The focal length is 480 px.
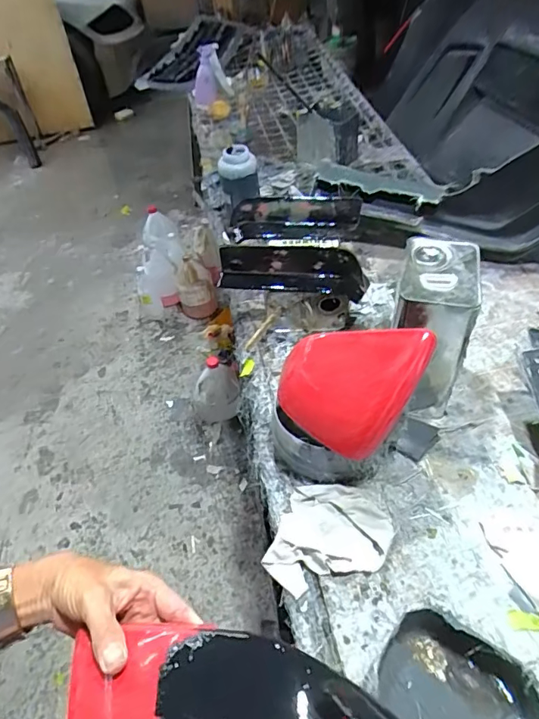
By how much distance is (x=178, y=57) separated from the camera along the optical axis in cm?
187.5

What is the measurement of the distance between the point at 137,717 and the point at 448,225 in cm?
102.2

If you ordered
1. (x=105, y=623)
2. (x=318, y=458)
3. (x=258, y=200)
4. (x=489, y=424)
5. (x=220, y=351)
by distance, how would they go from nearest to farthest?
1. (x=105, y=623)
2. (x=318, y=458)
3. (x=489, y=424)
4. (x=258, y=200)
5. (x=220, y=351)

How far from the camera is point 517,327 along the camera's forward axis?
2.965ft

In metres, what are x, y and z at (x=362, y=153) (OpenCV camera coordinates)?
(0.271, -0.599, 1.389)

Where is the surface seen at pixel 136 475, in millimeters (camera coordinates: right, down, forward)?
(-429, 376, 1546)

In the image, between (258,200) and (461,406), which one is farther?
(258,200)

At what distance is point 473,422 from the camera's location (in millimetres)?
774

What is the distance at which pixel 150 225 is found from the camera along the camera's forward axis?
2.045 metres

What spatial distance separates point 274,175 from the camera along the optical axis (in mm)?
1344

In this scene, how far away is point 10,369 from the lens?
192.4 centimetres

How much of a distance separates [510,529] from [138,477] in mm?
1181

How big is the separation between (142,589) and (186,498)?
1.164 metres

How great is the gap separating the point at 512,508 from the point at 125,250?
6.967 feet

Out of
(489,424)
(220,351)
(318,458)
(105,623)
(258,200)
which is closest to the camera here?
(105,623)

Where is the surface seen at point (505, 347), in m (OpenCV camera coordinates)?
(0.431, -0.023, 0.875)

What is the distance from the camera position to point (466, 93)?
1963 millimetres

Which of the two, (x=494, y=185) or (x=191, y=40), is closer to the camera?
(x=494, y=185)

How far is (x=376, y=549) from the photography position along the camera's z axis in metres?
0.626

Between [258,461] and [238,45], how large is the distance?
1.905 meters

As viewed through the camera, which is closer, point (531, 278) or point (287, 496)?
point (287, 496)

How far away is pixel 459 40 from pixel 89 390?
2.106 m

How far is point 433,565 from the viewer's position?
0.621 m
